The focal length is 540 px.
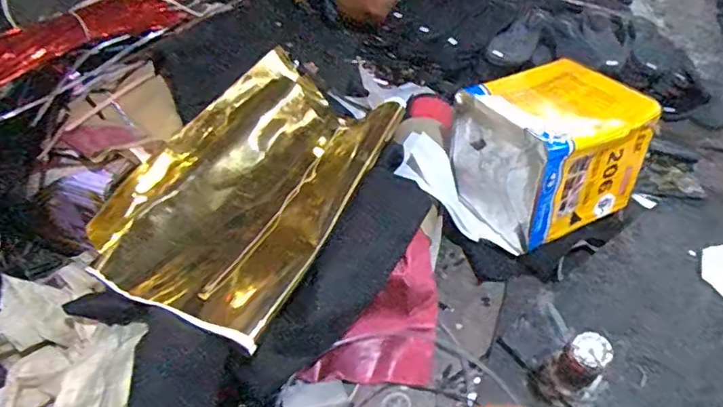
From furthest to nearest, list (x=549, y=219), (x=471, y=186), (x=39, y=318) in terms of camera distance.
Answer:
1. (x=471, y=186)
2. (x=549, y=219)
3. (x=39, y=318)

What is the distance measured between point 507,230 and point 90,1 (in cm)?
81.3

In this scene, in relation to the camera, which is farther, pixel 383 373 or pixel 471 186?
pixel 471 186

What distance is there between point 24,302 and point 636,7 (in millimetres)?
1910

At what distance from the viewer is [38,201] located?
0.855 metres

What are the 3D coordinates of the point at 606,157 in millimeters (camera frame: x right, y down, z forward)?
(415, -79, 906)

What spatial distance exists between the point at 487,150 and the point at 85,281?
2.385 feet

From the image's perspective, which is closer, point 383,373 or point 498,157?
point 383,373

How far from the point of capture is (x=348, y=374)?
835 mm

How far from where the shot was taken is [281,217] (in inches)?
33.62

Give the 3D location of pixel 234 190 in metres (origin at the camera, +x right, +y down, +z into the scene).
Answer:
(-0.221, -0.022, 0.929)

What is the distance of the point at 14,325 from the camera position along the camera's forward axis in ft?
2.569

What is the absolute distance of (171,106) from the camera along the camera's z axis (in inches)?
38.93

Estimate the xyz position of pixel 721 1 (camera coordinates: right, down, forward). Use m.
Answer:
(1.214, -0.683, 1.807)

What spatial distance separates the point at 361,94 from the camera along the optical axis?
1324 mm

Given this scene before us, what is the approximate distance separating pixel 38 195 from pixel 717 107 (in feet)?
4.656

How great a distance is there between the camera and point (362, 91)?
1322 millimetres

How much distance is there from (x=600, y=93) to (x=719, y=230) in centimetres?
35.8

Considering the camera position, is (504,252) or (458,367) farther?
(504,252)

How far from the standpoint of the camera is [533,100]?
969 millimetres

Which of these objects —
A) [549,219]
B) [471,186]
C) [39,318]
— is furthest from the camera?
[471,186]

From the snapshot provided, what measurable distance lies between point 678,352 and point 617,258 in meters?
0.181

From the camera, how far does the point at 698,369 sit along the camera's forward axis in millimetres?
821
